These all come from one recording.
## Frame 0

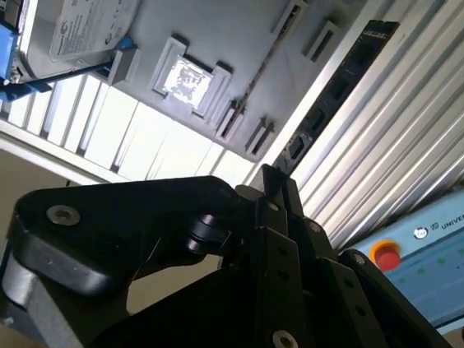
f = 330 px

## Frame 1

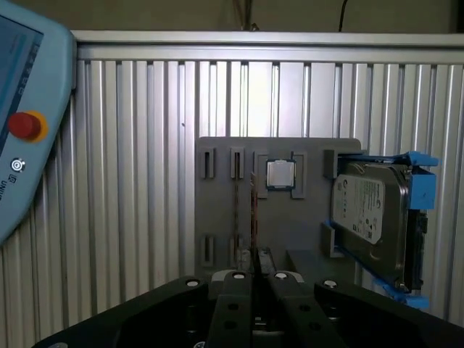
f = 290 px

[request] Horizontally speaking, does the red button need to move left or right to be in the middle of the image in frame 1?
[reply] right
